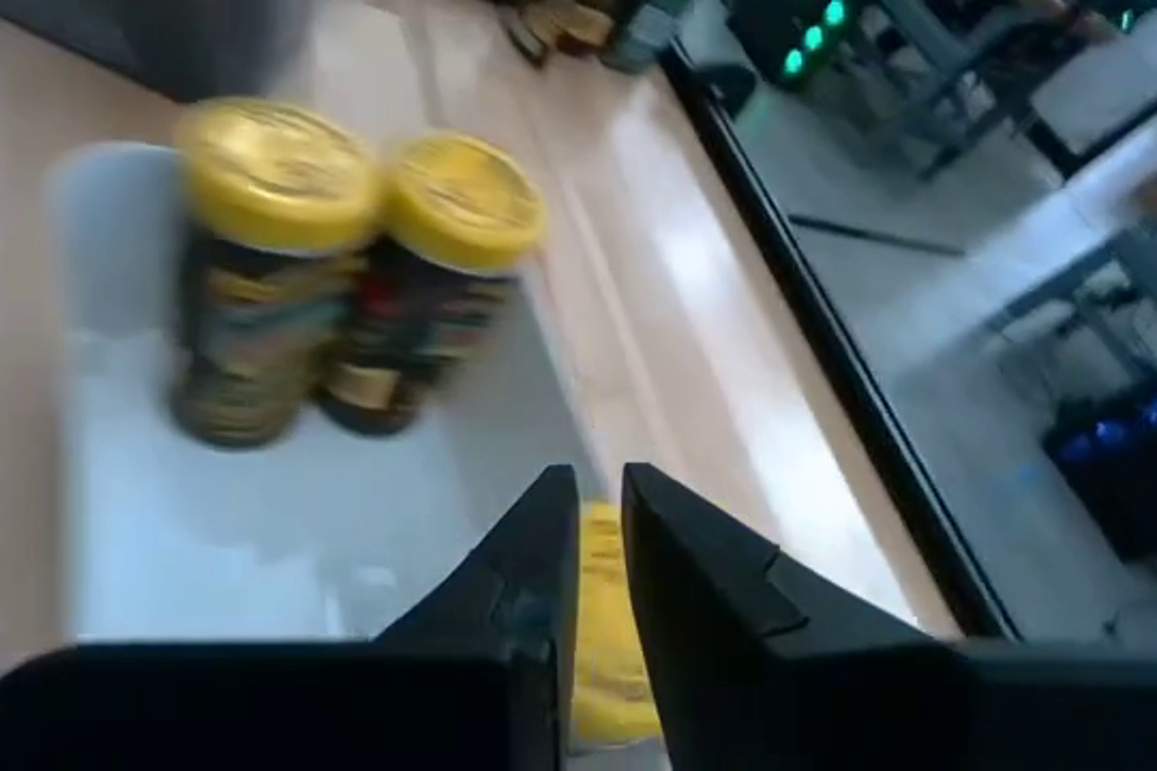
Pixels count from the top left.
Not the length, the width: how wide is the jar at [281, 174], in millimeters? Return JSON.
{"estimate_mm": 45}
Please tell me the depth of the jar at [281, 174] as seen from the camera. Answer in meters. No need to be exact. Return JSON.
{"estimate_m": 0.17}
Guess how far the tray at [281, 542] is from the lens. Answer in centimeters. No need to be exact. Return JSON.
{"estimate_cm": 23}
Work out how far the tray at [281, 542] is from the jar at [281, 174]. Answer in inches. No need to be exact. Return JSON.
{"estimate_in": 5}
